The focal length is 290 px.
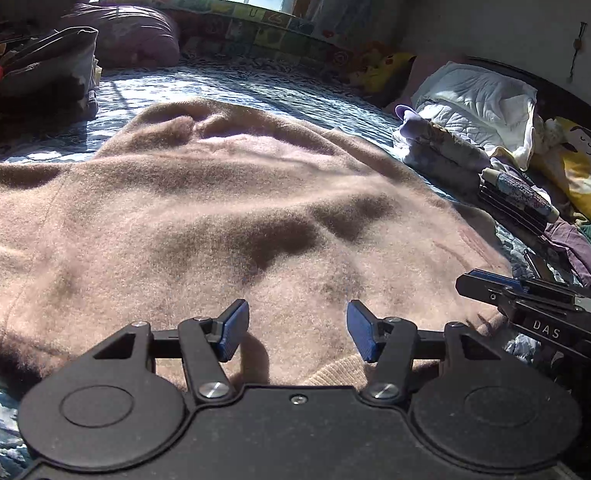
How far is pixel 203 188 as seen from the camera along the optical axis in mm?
259

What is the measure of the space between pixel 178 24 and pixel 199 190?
5.397 ft

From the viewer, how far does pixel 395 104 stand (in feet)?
4.54

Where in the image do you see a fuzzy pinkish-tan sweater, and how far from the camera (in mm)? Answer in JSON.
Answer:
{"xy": [229, 207], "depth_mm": 245}

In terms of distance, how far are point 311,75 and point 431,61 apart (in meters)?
0.81

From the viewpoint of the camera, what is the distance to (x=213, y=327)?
10.5 cm

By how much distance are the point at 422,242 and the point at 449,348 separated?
0.803 ft

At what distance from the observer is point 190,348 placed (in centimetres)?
7.8

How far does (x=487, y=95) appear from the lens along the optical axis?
0.78 metres

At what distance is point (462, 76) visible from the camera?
0.89 m

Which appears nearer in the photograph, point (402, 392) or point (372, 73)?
point (402, 392)

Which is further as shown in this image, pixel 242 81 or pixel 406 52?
pixel 406 52

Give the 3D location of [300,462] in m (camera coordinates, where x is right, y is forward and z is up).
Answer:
(0.001, 0.040, -0.039)

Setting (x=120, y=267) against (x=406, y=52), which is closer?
(x=120, y=267)

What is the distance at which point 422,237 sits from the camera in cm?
31.0

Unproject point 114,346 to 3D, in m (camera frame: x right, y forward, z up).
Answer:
(-0.058, 0.074, -0.034)

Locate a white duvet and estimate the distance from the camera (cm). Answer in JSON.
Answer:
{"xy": [483, 99], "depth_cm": 78.6}

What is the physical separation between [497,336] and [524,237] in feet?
1.29

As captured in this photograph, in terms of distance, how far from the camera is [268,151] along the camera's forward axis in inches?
14.95
